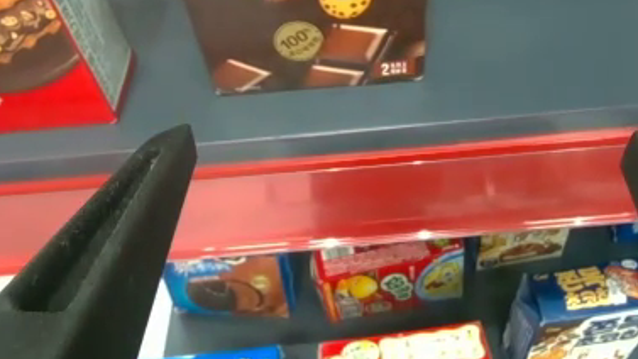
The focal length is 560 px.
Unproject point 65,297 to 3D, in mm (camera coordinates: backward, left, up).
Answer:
(-84, 37, -17)

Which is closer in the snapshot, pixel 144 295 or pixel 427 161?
pixel 144 295

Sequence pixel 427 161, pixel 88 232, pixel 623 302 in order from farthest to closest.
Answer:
pixel 623 302 > pixel 427 161 > pixel 88 232

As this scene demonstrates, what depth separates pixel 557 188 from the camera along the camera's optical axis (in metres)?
0.187

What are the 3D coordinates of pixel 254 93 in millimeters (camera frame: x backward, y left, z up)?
(-207, 23, 31)

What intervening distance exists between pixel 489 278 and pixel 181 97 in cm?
38.2

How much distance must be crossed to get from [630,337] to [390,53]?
321 mm

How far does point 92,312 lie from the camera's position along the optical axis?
0.268 feet

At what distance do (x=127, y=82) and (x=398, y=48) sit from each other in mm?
105

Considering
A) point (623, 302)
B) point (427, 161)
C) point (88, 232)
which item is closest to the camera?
point (88, 232)

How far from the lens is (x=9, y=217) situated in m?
0.198

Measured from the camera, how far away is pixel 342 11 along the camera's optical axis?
18.0cm

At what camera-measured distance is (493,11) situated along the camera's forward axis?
0.223 metres

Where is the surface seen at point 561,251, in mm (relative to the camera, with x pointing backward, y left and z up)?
(-506, -229, -68)

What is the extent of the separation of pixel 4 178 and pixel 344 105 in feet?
0.395

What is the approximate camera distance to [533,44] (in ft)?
0.683

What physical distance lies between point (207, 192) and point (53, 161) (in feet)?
0.179

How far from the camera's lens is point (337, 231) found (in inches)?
7.72

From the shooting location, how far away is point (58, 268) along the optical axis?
0.286 feet

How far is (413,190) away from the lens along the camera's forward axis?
0.619 feet

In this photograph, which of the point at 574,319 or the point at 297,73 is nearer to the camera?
the point at 297,73

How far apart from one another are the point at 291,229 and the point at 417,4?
0.087 meters

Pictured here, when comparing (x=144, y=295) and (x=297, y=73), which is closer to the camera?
(x=144, y=295)
